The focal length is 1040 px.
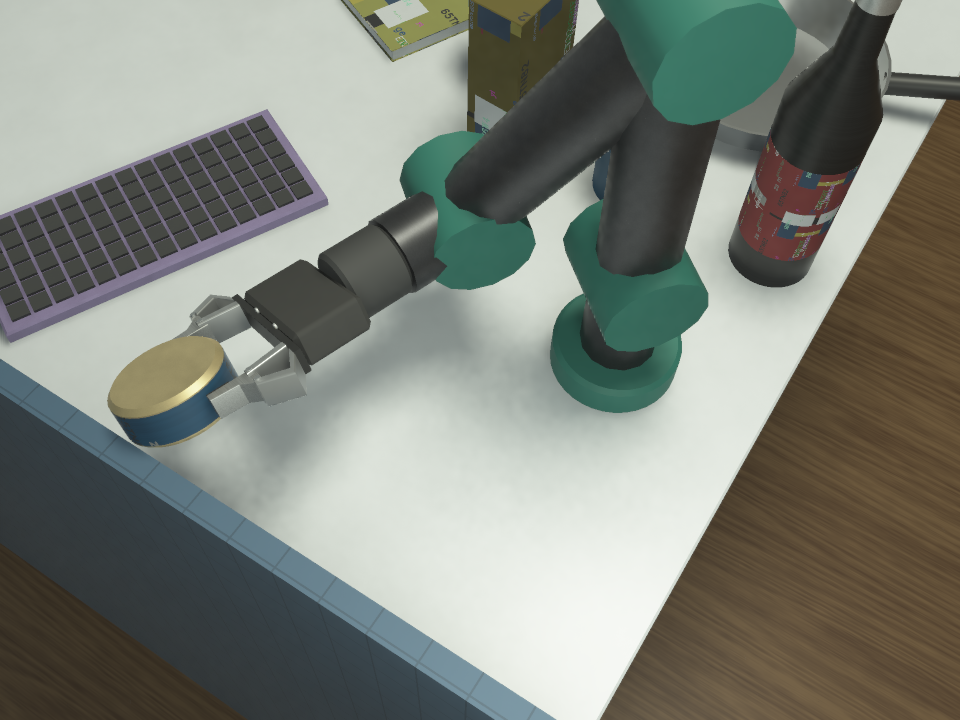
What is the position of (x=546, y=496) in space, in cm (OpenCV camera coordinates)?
(5.3, 10.8, 82.2)

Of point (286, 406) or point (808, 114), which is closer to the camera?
point (808, 114)

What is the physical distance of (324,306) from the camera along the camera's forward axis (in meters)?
0.719

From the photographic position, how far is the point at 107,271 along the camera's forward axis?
0.906 metres

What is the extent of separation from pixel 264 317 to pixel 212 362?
0.059 m

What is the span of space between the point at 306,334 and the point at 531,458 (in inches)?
9.06

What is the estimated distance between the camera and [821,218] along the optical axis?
853mm

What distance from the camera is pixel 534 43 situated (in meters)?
0.873

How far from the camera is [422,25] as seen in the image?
3.542ft

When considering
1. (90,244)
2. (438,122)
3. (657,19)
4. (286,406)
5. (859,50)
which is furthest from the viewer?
(438,122)

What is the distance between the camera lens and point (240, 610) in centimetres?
84.5

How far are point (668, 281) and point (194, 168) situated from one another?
18.94 inches

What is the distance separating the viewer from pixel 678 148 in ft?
2.039

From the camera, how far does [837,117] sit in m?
0.764

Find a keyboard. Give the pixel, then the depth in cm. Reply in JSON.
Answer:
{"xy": [148, 221], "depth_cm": 93.5}

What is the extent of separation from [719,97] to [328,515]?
1.429ft

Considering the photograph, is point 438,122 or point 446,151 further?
point 438,122

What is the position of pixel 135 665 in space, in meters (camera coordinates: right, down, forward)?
(-0.534, 0.474, 1.613)
